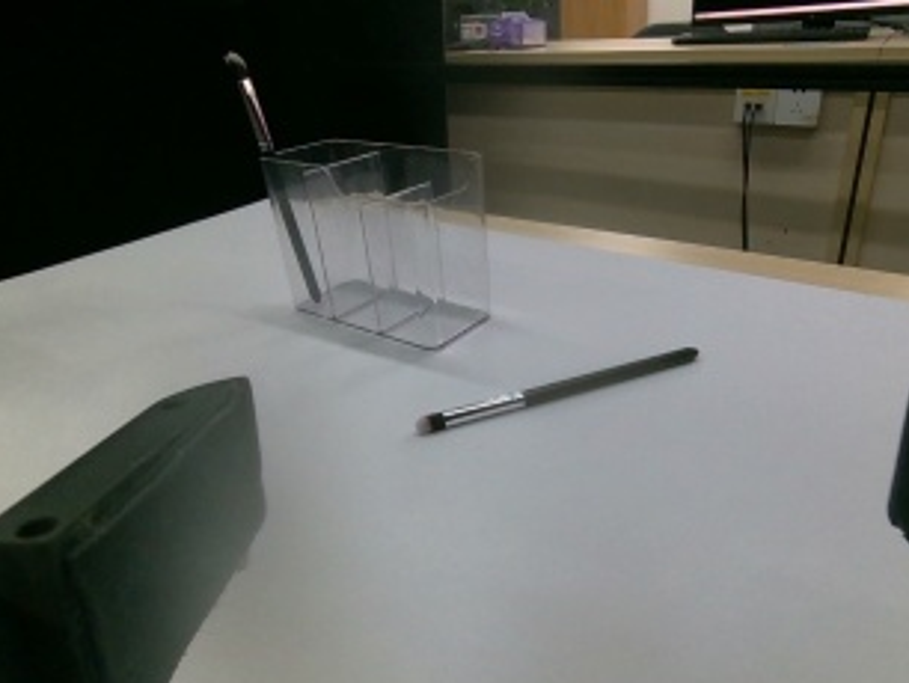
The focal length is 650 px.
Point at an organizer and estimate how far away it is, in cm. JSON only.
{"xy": [378, 212], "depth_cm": 34.0}
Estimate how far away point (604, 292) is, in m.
0.428
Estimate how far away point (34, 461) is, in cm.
29.5
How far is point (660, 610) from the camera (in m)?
0.205
